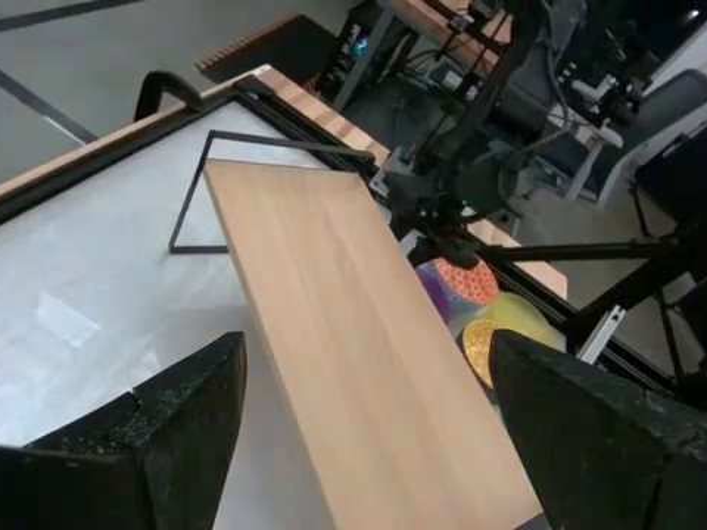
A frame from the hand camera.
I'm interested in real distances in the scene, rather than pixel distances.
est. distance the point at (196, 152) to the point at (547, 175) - 2.31 metres
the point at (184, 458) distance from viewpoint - 0.07 metres
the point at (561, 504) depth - 0.08 metres
